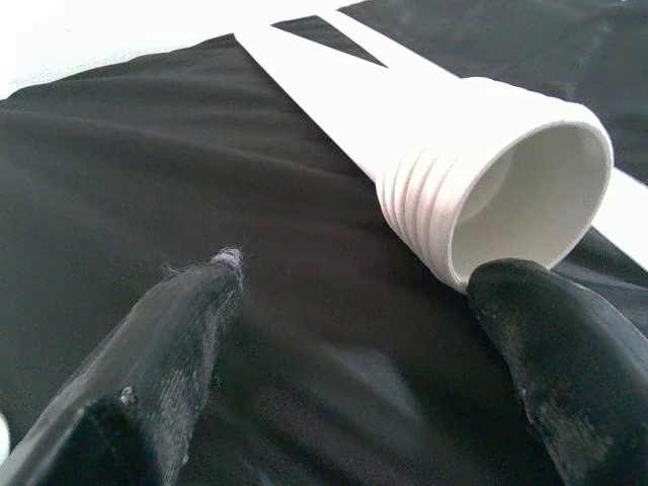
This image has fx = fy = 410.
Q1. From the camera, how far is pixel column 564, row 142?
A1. Roughly 10.4cm.

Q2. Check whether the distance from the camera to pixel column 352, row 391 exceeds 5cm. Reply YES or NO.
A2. YES

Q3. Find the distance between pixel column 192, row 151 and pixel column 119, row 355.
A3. Around 15.1cm, point to point.

